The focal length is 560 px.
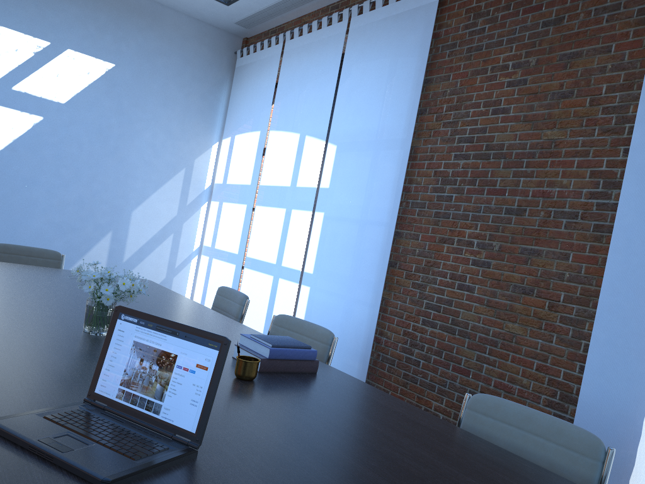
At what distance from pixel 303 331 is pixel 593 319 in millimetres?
1745

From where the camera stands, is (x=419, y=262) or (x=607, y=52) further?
(x=419, y=262)

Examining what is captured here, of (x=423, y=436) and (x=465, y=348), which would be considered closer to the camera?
(x=423, y=436)

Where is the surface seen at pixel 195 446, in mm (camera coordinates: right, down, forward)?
(-296, 425, 1304)

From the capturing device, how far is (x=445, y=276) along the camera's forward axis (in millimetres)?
4303

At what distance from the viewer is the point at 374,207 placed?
4.96 meters

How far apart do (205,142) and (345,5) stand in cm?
277

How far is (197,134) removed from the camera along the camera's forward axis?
7.59m

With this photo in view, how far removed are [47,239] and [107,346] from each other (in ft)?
19.3

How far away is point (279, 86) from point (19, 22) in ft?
9.73

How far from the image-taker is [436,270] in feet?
14.4

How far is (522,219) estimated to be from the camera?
12.5ft

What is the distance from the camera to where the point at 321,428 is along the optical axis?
169cm

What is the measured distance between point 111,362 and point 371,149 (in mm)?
3981

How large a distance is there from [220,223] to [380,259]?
3.22 m

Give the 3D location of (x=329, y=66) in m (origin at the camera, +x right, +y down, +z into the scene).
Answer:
(0.07, -2.07, 5.83)

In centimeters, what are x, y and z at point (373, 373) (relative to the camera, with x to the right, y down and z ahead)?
(44, 94, 480)

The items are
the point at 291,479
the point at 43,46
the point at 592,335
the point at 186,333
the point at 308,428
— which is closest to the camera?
the point at 291,479

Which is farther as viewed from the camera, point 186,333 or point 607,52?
point 607,52

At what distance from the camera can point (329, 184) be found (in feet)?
18.2

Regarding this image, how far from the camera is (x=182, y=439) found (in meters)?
1.33

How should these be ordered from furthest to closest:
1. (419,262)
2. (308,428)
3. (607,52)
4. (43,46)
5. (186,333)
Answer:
1. (43,46)
2. (419,262)
3. (607,52)
4. (308,428)
5. (186,333)

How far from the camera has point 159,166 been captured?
7.35 metres
